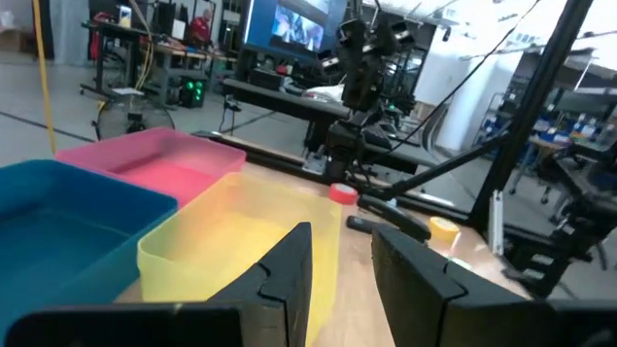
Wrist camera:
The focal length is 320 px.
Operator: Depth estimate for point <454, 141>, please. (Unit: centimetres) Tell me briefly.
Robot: The distance between the lens and point <454, 141> is 491.5 centimetres.
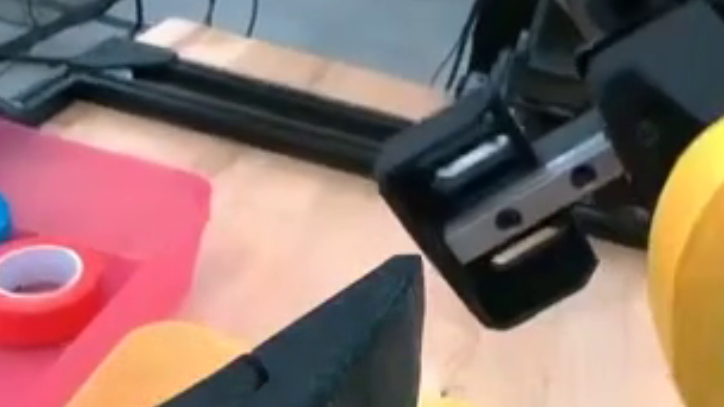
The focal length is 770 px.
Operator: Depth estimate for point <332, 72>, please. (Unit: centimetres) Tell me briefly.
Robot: The distance between the lens and point <332, 72> is 72.0 centimetres.
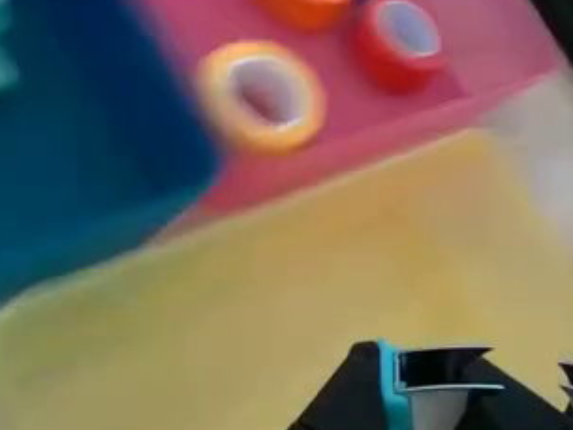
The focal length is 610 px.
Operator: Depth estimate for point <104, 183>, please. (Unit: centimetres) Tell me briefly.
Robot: The distance between the lens and point <104, 183> is 27.5 centimetres.
